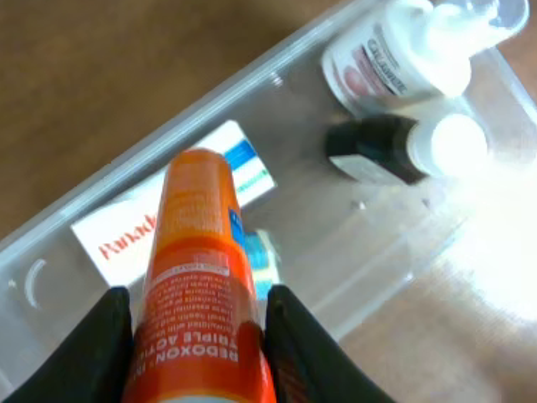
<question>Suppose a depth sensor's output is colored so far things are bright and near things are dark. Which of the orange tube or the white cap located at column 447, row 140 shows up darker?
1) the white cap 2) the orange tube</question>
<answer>2</answer>
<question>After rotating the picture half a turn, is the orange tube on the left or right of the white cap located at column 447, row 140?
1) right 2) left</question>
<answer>1</answer>
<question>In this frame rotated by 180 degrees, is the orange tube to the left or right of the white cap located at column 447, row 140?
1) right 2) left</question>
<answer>1</answer>
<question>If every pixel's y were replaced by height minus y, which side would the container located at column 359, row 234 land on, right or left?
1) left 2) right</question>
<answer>2</answer>
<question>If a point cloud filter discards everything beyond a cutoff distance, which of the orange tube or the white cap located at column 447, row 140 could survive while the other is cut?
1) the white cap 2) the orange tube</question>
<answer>2</answer>
